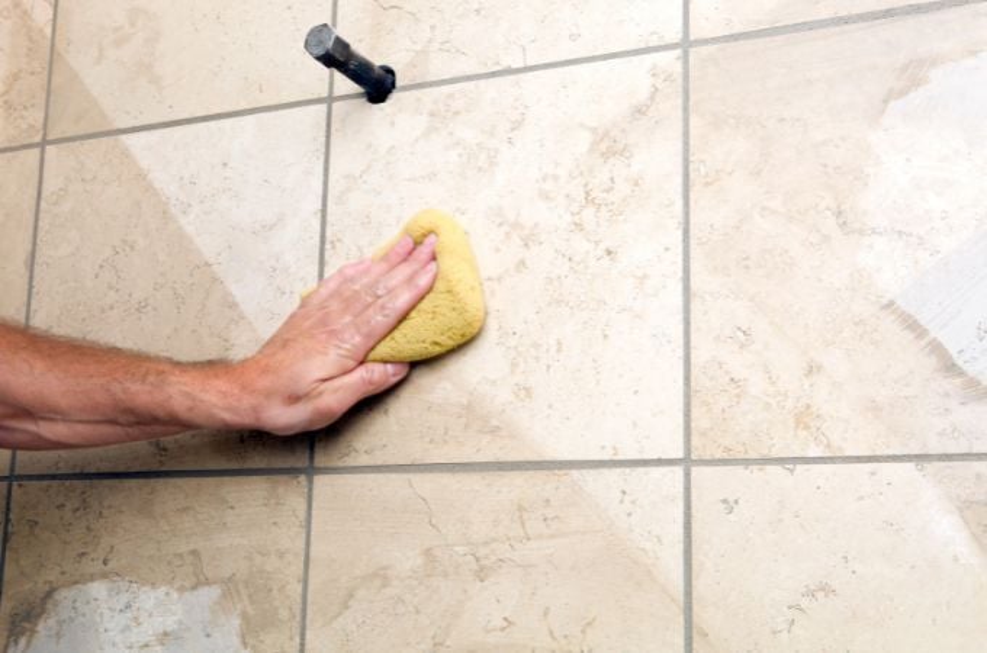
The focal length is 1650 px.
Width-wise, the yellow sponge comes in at 0.11 m.
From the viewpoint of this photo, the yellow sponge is 1.28 m away.
